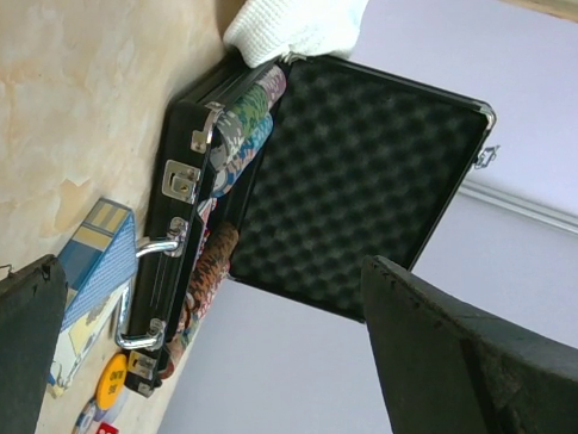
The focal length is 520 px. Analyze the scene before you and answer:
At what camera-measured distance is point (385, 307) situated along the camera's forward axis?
0.437 feet

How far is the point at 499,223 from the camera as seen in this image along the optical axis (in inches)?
43.43

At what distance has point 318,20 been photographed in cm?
39.7

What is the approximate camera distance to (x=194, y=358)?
104.1cm

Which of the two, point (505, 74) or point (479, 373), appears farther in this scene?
point (505, 74)

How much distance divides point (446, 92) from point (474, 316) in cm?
45.2

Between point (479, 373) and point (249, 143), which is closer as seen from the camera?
point (479, 373)

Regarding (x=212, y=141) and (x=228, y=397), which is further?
(x=228, y=397)

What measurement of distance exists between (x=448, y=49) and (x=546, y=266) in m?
0.494

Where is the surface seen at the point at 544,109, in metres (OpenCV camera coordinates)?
(0.423, -0.182, 0.927)

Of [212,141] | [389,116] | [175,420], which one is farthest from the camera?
[175,420]

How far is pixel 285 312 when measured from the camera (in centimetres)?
106.7

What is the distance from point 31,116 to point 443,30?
2.519ft

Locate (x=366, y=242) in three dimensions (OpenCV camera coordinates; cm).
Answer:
(8.6, 2.9, 61.6)

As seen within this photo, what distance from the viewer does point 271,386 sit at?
1.032 m

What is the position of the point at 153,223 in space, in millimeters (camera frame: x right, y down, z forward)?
(-100, 5, 369)

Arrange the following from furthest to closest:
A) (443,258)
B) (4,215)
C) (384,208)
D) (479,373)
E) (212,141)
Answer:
(443,258), (384,208), (212,141), (4,215), (479,373)

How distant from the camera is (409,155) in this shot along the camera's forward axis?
0.554 meters

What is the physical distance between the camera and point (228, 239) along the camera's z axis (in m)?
0.570

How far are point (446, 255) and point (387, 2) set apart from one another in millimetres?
526

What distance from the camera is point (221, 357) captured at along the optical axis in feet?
3.418

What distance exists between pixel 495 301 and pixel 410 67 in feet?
1.628

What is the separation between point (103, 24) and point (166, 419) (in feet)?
3.135
